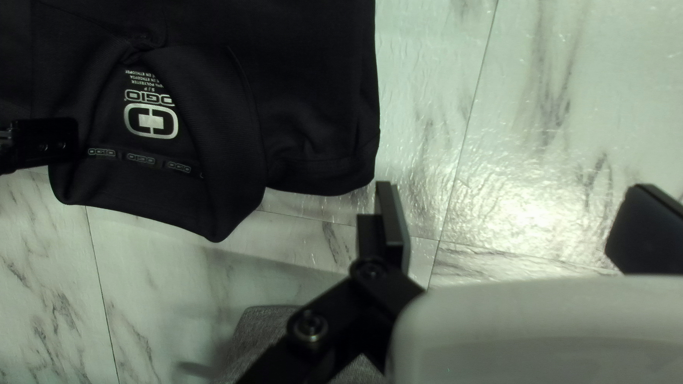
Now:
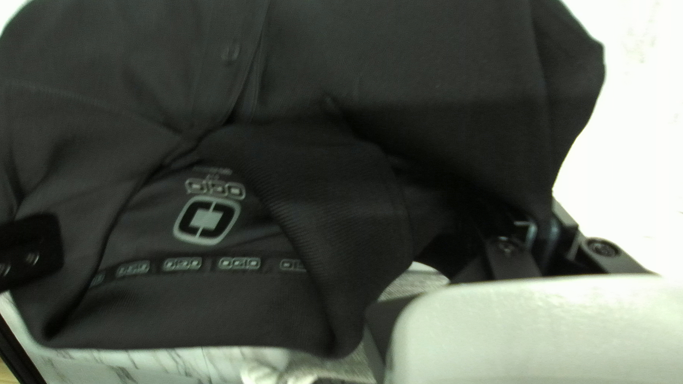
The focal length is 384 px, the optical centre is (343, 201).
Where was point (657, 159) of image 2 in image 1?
[577, 218]
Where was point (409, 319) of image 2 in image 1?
on the gripper
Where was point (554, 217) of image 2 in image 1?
moved
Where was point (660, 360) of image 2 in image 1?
on the gripper
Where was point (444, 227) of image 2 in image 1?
moved
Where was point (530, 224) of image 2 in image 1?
moved
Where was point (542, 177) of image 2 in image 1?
moved
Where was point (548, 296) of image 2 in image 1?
on the gripper
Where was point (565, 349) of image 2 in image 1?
on the gripper
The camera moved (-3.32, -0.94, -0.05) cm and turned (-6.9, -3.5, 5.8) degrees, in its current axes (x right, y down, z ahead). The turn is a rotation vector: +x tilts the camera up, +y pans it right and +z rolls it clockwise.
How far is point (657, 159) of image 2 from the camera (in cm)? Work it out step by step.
Same point in image 1: (577, 218)
Lens distortion: small
Without the rotation = (577, 218) rotated by (6.9, 3.5, -5.8) degrees = (610, 145)
Parallax in x = 610 - 657 = -47 px
Pixels from centre = 610 - 343 = 267 px
Depth = (focal length * move right - pixels from centre * move ahead) / parallax = (384 * (-3.32) - 267 * (-0.05)) / (-47) = (-1274.88 - (-13.35)) / (-47) = -1261.53 / (-47) = 26.8 cm
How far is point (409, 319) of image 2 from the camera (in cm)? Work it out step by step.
Same point in image 1: it moves with the camera, so can't triangulate
Depth ~ 7.4 cm
